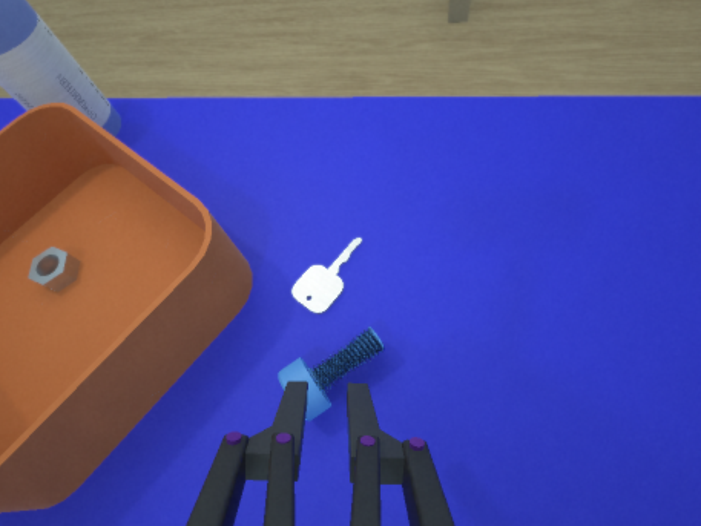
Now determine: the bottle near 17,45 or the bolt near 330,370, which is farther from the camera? The bottle
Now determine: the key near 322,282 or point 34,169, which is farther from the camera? Point 34,169
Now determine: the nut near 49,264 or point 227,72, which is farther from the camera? Point 227,72
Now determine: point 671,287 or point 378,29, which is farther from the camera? Point 378,29
